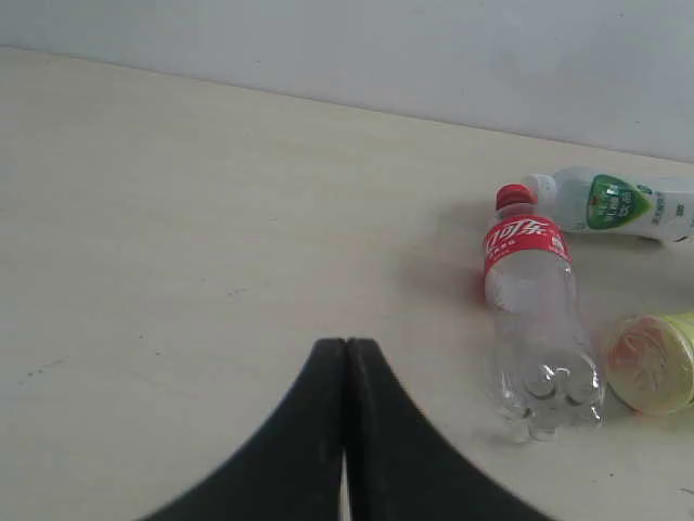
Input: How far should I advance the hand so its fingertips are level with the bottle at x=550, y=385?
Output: 0.175 m.
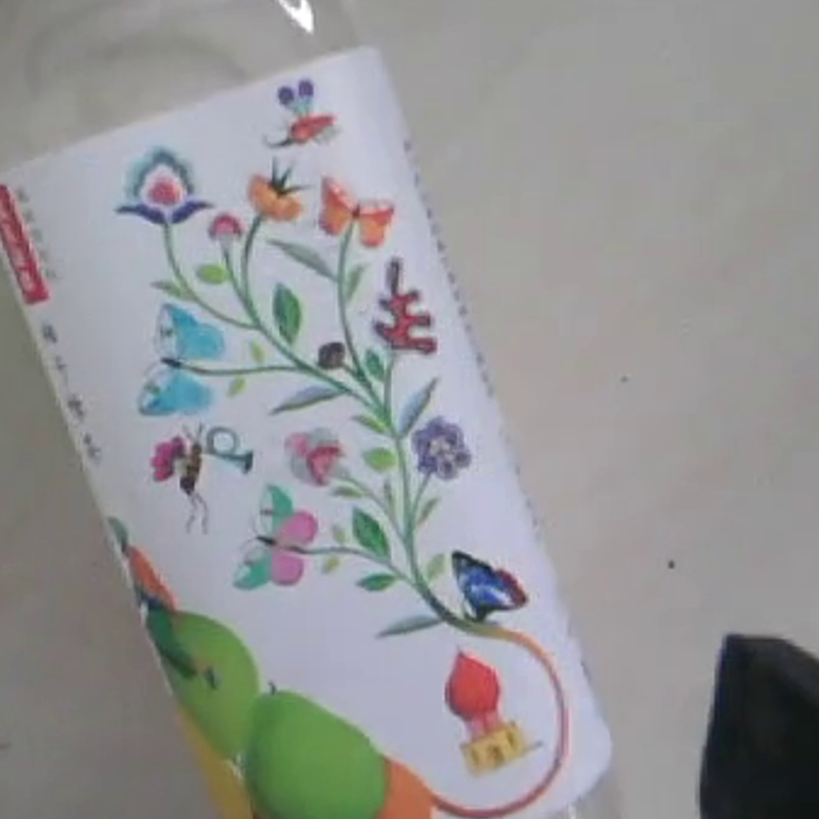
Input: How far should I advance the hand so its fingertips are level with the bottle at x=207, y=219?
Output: 0.044 m.
